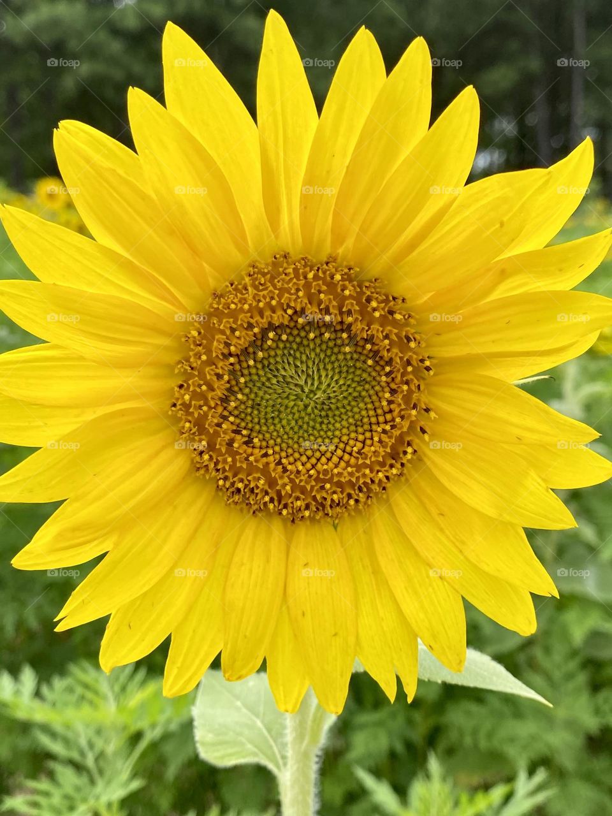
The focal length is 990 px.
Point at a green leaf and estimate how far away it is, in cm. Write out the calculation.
Location: (475, 674)
Edges: (419, 661), (549, 704)
Apparent size = √((549 − 419)² + (704 − 661)²) = 137 px
Physical size ≈ 3.4 cm
Depth = focal length × physical size ÷ apparent size = 990 × 3.4 ÷ 137 = 24.6 cm
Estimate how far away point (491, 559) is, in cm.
24.7
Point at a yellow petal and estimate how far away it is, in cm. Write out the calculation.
Location: (283, 129)
Edges: (275, 11), (286, 250)
Apparent size = √((286 − 275)² + (250 − 11)²) = 239 px
Physical size ≈ 5.6 cm
Depth = focal length × physical size ÷ apparent size = 990 × 5.6 ÷ 239 = 23.2 cm
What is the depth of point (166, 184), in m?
0.231
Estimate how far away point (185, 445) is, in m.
0.275
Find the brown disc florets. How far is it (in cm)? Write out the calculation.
Location: (301, 389)
Edges: (282, 514), (328, 259)
Apparent size = √((328 − 282)² + (514 − 259)²) = 259 px
Physical size ≈ 7.2 cm
Depth = focal length × physical size ÷ apparent size = 990 × 7.2 ÷ 259 = 27.5 cm
